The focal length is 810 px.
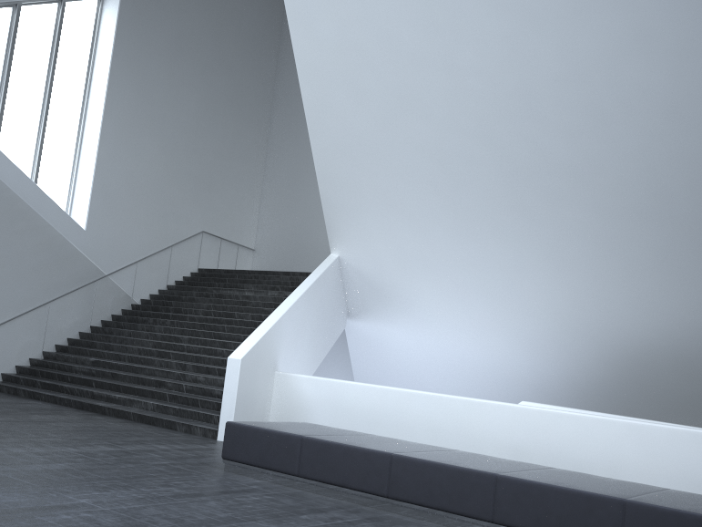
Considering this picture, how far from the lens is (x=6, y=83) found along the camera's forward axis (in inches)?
663

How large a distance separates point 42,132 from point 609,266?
12466 mm

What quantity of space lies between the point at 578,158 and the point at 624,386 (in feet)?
16.5

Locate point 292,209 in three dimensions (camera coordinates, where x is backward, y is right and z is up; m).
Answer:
(-26.12, -1.89, 1.75)

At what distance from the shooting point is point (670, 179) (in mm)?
11022

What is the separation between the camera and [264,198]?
2695 cm

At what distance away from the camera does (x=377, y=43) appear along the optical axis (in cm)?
1280

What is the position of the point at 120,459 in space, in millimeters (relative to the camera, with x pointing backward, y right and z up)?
(-9217, -2650, -2257)

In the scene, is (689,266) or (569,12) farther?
(689,266)

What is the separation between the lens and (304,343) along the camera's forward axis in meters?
15.8

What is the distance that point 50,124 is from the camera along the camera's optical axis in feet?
60.1

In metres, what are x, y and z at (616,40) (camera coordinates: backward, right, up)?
(-10.12, 3.30, 2.76)

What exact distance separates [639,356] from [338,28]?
24.6 feet

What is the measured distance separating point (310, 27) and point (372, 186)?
3325 millimetres

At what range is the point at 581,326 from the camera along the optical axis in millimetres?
14348

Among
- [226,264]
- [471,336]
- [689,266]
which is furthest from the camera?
[226,264]

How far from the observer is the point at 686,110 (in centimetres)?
1018

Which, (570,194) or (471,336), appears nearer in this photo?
(570,194)

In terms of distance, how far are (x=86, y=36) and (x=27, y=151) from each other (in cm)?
344

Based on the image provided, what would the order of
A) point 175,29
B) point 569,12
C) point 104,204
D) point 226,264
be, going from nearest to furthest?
point 569,12, point 104,204, point 175,29, point 226,264

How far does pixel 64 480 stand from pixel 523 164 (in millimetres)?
8176

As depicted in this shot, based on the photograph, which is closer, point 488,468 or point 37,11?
point 488,468

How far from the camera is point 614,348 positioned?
14.2 meters
